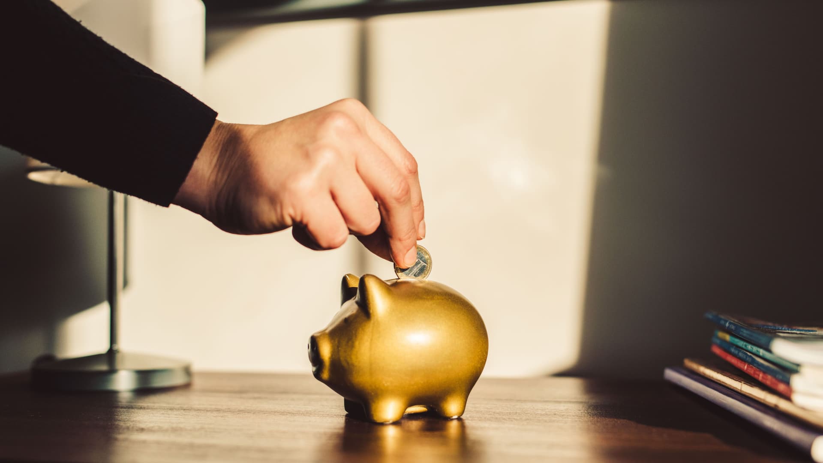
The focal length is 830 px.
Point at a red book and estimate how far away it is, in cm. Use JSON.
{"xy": [754, 371], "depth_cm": 56.0}
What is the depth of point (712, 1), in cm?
80.7
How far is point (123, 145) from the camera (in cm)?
51.2
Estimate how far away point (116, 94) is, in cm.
51.4
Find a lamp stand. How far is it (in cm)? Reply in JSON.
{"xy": [113, 359], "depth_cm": 75.1}
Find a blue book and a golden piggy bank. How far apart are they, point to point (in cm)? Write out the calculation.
Blue book: pixel (755, 361), depth: about 56.0 cm
Golden piggy bank: pixel (401, 348), depth: about 53.5 cm
Difference in the image plane: about 23.9 cm
Depth difference = 56.0 - 53.5 = 2.5 cm
Straight-line distance = sqrt(difference in the image plane^2 + depth difference^2) = sqrt(23.9^2 + 2.5^2) = 24.0 cm
